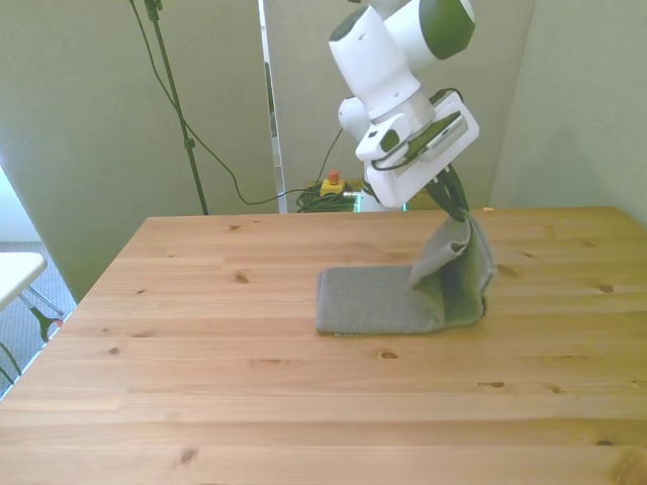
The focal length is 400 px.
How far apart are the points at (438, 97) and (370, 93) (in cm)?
12.6
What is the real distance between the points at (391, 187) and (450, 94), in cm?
18.3
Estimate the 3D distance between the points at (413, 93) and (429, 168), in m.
0.111
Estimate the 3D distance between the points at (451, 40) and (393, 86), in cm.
10.3
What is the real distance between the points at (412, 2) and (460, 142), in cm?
21.1
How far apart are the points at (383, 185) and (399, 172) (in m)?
0.036
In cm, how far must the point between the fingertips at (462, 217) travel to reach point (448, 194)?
5.6
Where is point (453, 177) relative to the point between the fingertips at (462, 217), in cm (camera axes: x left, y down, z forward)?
2.5, -6.2, -3.0
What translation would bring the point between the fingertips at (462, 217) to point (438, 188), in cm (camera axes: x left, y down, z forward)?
5.1, -4.3, -3.8
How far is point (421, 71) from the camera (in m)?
0.607
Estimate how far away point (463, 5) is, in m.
0.535
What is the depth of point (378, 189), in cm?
59.4
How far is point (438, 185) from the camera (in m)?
0.623
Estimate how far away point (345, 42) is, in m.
0.529
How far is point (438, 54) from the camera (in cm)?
57.3
